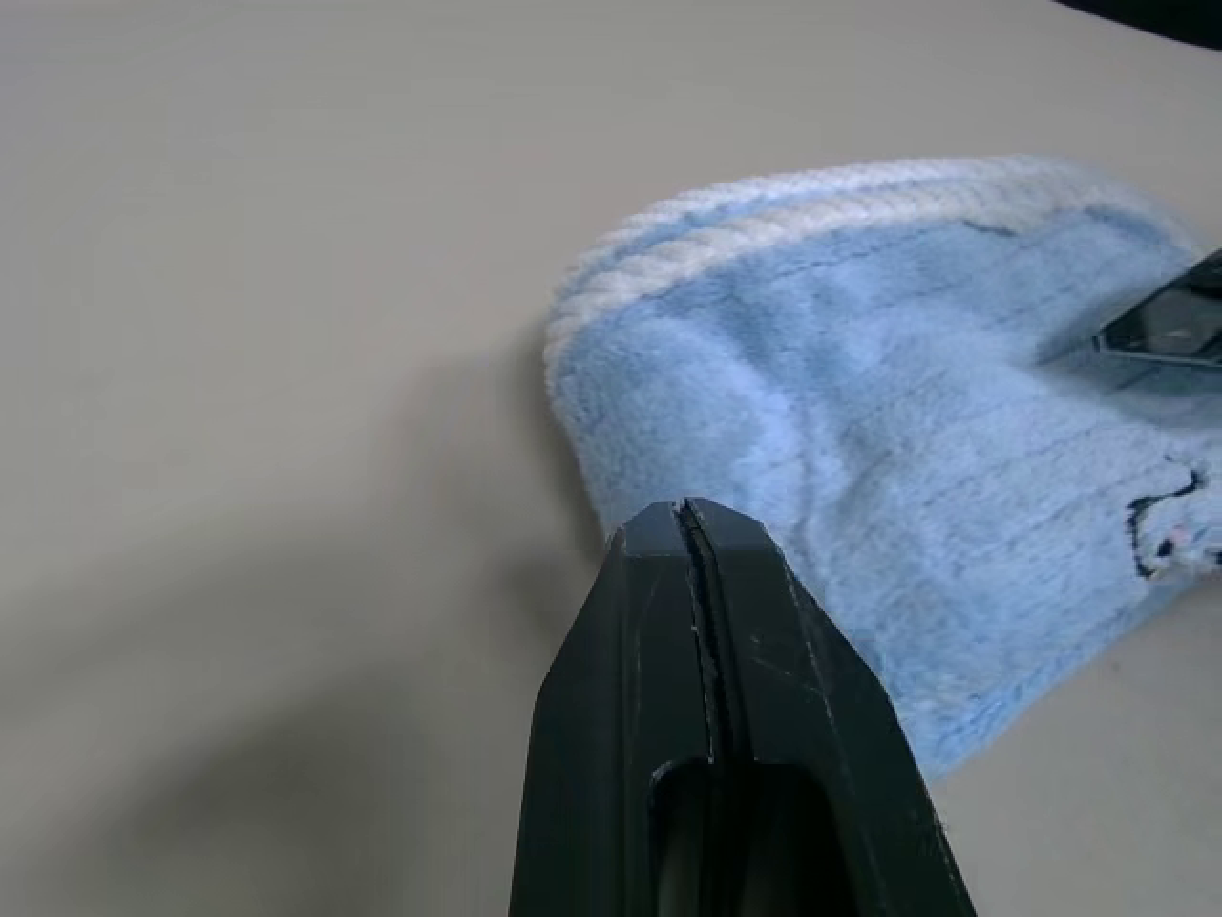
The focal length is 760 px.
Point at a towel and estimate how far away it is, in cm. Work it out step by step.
Location: (842, 354)
Opposite edges: (743, 181), (1101, 646)
Apparent size = sqrt((1101 - 743)^2 + (646 - 181)^2) = 587 px
Actual size: about 10.4 cm
Distance from the camera = focal length * actual size / apparent size = 760 * 10.4 / 587 = 13.5 cm
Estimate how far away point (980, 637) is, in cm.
10.6
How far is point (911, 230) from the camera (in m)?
0.159
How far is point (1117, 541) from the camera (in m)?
0.121
